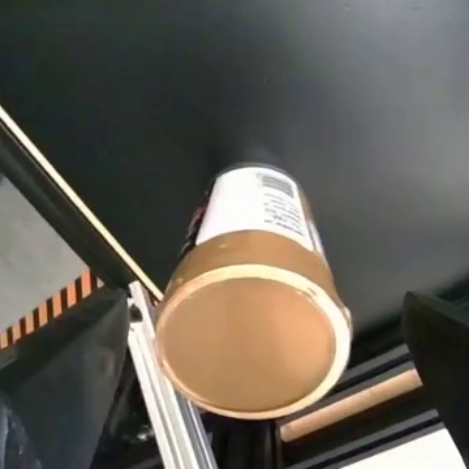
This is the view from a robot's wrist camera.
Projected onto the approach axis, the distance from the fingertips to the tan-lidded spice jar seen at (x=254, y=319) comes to 1.0 centimetres.
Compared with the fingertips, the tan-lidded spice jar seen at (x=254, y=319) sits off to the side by 0.3 centimetres to the left.
